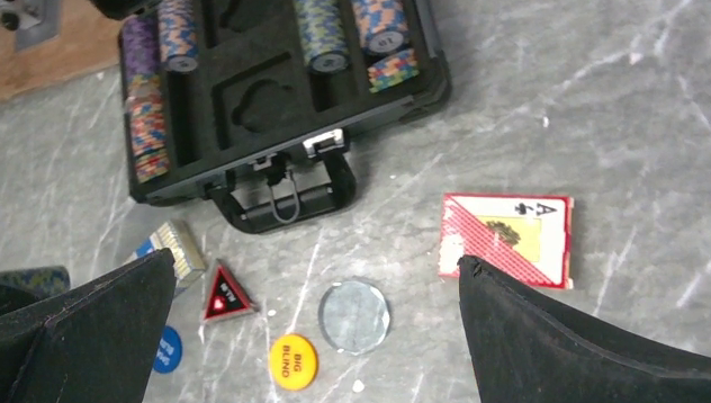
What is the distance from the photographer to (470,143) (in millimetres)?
406

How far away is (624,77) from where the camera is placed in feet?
1.20

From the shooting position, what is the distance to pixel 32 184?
0.64 metres

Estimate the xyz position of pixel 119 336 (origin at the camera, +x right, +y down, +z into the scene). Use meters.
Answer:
(-0.055, 0.031, 0.111)

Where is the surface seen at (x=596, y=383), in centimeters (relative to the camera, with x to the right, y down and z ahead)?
(3.5, 2.7, 7.3)

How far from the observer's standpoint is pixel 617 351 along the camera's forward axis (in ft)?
0.25

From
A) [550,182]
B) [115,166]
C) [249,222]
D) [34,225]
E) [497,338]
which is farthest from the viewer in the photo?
[34,225]

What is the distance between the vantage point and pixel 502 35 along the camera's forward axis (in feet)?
1.34

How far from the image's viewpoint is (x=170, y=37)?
1.541 feet

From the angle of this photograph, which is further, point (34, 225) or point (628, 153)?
point (34, 225)

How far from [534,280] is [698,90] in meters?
0.17

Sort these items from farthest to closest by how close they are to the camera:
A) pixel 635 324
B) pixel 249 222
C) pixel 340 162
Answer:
1. pixel 249 222
2. pixel 340 162
3. pixel 635 324

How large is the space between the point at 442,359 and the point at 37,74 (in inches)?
25.57

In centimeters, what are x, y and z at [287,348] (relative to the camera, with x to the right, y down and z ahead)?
(-6.3, 13.5, 44.5)

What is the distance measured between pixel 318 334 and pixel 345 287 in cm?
5.1

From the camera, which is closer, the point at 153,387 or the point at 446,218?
the point at 446,218

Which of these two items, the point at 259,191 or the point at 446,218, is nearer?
the point at 446,218

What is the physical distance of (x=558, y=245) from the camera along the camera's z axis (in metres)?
0.35

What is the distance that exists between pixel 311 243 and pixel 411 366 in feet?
0.46

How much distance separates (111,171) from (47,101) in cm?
18.2

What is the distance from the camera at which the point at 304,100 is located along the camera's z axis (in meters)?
0.41

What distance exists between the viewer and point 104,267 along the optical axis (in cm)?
56.3

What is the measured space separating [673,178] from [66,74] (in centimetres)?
68.3
